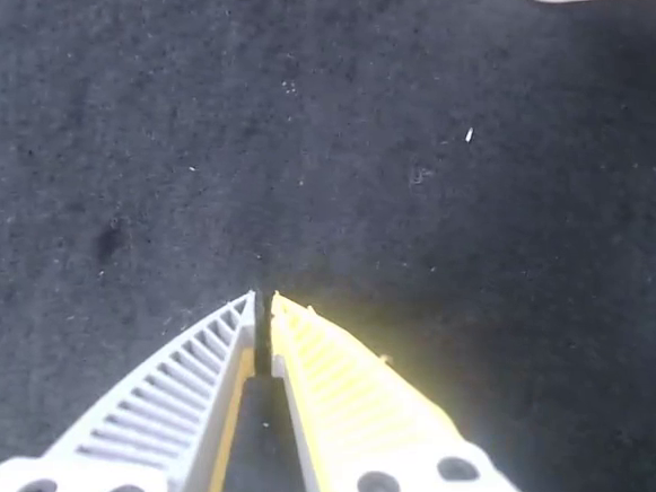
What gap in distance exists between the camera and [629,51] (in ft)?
0.468

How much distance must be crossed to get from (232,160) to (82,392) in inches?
2.87

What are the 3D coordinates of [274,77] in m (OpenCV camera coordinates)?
(-0.015, -0.047, 0.140)

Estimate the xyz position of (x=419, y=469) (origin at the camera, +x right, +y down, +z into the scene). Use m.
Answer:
(0.013, 0.032, 0.076)

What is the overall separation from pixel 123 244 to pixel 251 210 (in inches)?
1.40

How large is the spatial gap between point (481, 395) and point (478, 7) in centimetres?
10.5

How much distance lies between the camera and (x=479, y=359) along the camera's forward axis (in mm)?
138

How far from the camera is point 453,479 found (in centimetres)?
7.8

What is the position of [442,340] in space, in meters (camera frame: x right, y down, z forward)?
(0.030, 0.025, 0.138)

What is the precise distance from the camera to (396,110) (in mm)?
141

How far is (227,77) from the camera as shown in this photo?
14.0 cm

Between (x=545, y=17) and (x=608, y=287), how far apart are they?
0.247 ft

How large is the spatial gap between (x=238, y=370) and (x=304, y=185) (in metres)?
0.055

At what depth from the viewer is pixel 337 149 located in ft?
0.458

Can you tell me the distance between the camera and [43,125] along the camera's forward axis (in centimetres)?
13.9

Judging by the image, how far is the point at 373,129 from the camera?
140 mm

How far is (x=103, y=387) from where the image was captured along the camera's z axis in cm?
13.6

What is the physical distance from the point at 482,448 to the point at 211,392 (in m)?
0.080
